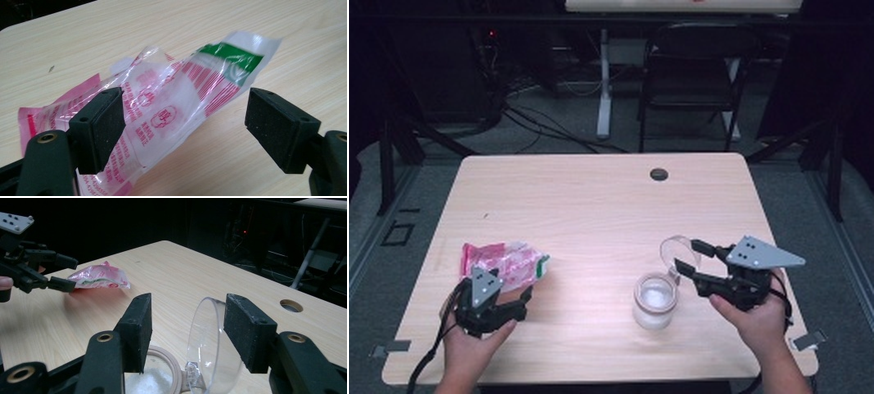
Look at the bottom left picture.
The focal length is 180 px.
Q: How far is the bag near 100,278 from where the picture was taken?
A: 42.1 centimetres
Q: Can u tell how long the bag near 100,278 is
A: 12.8 centimetres
